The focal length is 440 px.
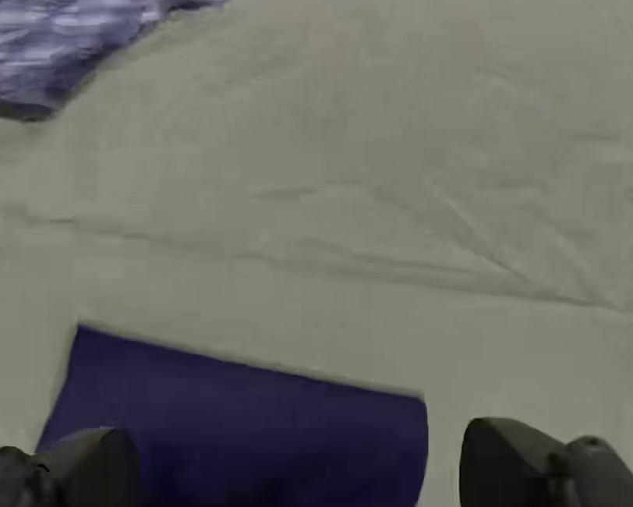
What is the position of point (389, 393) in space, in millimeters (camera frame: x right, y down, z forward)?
(31, 59, 179)

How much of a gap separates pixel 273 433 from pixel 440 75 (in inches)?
9.32

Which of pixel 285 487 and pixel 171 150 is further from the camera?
pixel 171 150

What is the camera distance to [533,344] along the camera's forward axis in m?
0.193

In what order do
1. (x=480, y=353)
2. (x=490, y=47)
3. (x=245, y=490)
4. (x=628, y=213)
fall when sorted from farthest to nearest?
(x=490, y=47) > (x=628, y=213) > (x=480, y=353) > (x=245, y=490)

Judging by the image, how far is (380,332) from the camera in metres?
0.193

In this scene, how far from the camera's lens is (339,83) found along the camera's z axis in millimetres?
261

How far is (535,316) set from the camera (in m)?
0.199

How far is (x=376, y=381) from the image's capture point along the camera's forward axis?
18.4cm

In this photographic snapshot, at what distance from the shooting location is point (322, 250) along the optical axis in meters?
0.209

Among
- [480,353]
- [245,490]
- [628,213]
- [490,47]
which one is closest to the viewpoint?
[245,490]

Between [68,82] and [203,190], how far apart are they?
13.9cm

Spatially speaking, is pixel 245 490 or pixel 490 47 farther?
pixel 490 47

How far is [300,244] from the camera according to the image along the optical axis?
0.691 ft

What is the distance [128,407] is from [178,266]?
7.0cm

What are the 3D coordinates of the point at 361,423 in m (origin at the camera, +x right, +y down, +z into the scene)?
(0.018, 0.069, 0.171)

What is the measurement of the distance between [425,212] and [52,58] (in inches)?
10.17

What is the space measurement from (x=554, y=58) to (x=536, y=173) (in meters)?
0.127

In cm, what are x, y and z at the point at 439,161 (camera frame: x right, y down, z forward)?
(6.9, -5.0, 23.7)

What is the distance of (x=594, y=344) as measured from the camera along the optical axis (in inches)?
7.60

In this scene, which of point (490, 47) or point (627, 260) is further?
point (490, 47)

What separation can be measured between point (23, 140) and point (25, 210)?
56 millimetres

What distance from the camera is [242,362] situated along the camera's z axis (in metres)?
0.185
